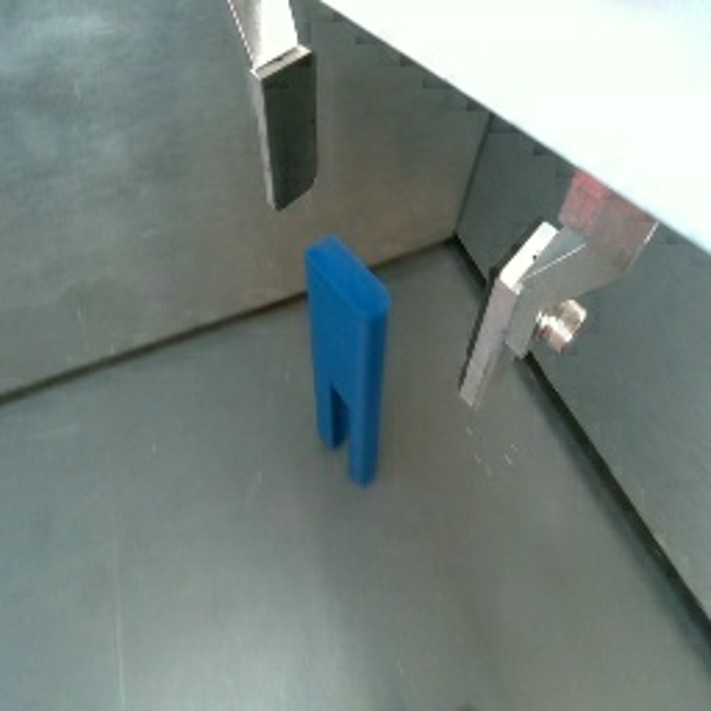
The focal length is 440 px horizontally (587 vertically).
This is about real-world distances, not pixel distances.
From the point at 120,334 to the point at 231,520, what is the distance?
11.8 centimetres

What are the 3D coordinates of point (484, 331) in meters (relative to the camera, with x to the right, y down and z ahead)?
(0.037, -0.005, 0.118)

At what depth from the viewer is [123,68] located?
0.254 meters

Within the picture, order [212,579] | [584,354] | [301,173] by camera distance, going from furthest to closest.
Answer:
1. [584,354]
2. [212,579]
3. [301,173]

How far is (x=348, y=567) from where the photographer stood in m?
0.214

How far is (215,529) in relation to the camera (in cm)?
22.4

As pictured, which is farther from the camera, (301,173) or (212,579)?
(212,579)

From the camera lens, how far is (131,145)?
0.259 meters

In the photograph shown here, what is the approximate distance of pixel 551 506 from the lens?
9.01 inches

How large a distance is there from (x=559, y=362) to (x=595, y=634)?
11.0 centimetres

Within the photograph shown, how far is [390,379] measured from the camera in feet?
0.885

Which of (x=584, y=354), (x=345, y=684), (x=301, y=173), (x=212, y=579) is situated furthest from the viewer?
(x=584, y=354)

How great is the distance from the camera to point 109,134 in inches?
10.05

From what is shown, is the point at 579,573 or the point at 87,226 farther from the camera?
the point at 87,226

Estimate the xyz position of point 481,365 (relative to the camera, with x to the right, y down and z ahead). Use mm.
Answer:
(38, 1, 124)

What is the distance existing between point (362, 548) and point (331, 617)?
0.029 meters

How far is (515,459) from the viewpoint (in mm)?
242

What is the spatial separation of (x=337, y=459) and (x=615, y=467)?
14.7 cm

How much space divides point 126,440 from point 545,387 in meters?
0.250

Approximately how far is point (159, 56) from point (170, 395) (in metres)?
0.153

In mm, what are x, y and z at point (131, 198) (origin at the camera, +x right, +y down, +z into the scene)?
(-130, -73, 262)

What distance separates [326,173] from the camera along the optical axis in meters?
0.288

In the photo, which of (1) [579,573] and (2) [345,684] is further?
(1) [579,573]
